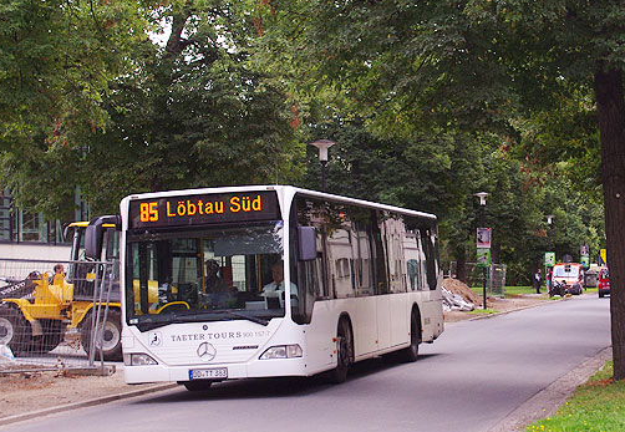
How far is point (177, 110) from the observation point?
3089 cm

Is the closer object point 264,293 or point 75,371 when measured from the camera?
point 264,293

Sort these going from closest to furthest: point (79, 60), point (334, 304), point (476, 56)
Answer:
point (476, 56) → point (334, 304) → point (79, 60)

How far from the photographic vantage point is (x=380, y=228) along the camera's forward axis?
19803mm

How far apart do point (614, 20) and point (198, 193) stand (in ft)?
20.7

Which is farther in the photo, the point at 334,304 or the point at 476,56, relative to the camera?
the point at 334,304

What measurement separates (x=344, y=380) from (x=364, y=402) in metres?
2.70

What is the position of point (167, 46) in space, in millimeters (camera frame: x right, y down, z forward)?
(-4512, -5279, 32825)

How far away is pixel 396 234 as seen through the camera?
20.9m

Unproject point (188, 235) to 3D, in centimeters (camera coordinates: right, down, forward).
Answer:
(-179, 29, 1522)

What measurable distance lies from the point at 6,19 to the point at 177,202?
4420 millimetres

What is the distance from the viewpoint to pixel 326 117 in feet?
119

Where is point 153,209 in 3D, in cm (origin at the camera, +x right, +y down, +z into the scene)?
(-232, -9, 1543)

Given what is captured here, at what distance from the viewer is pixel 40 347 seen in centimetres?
1921

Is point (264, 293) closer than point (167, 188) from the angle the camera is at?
Yes

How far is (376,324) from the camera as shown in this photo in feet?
62.2

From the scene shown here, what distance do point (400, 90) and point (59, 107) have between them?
761 cm

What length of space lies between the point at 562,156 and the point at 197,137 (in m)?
12.8

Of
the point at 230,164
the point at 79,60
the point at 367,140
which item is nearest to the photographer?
the point at 79,60

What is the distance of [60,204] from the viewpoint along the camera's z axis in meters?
34.0

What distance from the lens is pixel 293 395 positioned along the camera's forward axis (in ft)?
50.9

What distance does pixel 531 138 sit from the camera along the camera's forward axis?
2096 cm

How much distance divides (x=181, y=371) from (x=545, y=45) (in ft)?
23.1
